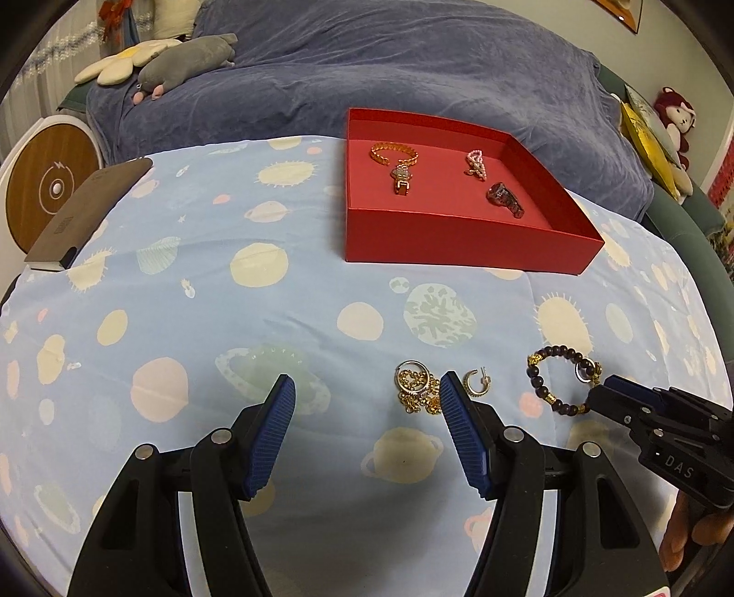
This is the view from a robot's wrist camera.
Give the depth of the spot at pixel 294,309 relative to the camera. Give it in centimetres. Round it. I'd say 18 centimetres.
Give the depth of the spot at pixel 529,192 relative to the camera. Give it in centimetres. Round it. I'd say 31 centimetres.
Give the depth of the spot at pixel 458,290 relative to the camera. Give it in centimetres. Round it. I'd say 21 centimetres.
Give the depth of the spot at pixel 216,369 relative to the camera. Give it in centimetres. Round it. I'd say 15 centimetres.
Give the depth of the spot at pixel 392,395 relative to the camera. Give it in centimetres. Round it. I'd say 16 centimetres.
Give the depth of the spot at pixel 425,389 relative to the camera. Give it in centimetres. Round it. I'd say 16 centimetres.
